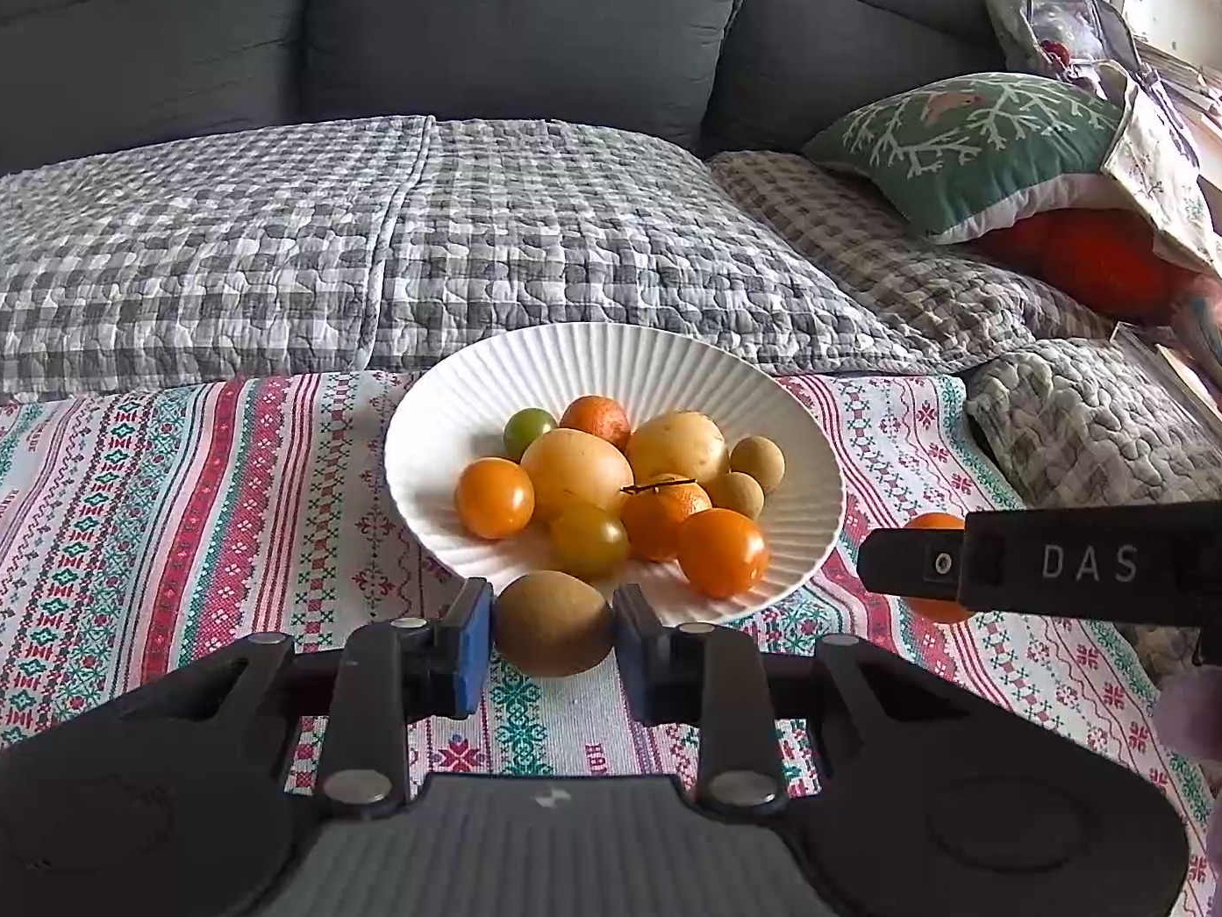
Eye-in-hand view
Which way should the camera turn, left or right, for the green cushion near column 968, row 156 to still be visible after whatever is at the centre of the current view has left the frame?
right

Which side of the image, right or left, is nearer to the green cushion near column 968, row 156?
right

